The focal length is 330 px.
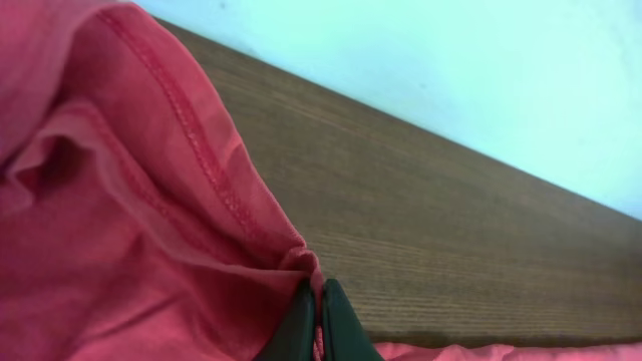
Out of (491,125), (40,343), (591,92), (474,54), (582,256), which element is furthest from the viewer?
(582,256)

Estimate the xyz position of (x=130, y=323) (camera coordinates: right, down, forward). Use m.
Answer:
(-0.057, 0.042, 0.096)

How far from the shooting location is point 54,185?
0.307 feet

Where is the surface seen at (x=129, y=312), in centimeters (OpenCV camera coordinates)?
(-5.7, 3.9, 9.7)

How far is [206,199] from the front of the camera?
4.34 inches

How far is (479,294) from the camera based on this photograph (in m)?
0.208

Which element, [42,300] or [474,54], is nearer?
[42,300]

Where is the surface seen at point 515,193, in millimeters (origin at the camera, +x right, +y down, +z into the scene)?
(161, 10, 269)

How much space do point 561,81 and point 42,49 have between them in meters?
0.237

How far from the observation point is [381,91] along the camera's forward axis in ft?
0.651

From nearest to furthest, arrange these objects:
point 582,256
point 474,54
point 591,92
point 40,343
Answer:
1. point 40,343
2. point 474,54
3. point 591,92
4. point 582,256

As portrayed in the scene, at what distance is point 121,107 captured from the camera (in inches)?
4.10

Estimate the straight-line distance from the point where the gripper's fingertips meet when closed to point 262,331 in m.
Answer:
0.028

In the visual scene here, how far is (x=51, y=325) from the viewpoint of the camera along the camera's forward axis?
0.088m

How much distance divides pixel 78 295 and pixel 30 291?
11 millimetres

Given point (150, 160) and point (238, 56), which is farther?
point (238, 56)

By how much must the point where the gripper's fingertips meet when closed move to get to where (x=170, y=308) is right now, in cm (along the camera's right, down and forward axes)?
(-4.6, 0.6, 0.6)

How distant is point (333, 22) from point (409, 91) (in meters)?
0.068

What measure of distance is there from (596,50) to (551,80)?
0.024 meters

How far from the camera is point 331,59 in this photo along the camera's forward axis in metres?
0.175

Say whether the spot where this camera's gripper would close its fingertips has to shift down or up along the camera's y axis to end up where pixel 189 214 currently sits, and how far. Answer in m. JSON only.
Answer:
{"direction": "up", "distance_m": 0.023}

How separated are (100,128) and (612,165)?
365mm

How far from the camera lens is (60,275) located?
0.091 metres

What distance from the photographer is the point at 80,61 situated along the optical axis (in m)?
0.101

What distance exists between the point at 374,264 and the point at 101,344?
122 millimetres

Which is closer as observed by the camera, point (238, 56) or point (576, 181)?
point (238, 56)

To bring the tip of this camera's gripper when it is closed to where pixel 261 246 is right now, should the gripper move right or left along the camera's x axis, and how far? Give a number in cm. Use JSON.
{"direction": "left", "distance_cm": 2.0}
